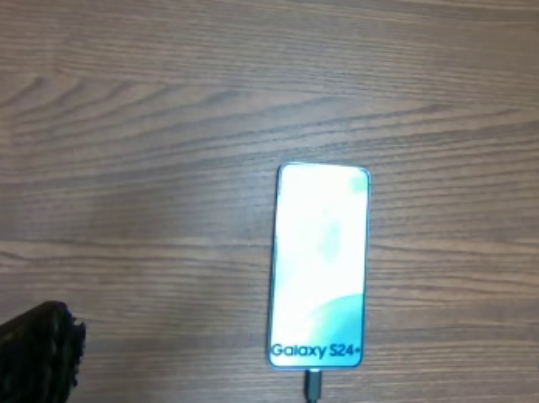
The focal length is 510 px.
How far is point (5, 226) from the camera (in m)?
0.361
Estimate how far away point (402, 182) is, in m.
0.436
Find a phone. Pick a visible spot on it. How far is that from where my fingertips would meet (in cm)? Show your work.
Where the fingertips would meet: at (318, 332), depth ~ 9.5 cm
Phone: at (324, 190), depth ~ 41.1 cm
Ahead = object depth - fingertip depth = 41.1 - 9.5 = 31.6 cm
Right of the fingertips ~ 0.2 cm
Down from the fingertips ~ -0.4 cm
Total distance = sqrt(ahead**2 + right**2 + down**2) = sqrt(31.6**2 + 0.2**2 + (-0.4)**2) = 31.6 cm
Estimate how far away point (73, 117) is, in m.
0.382
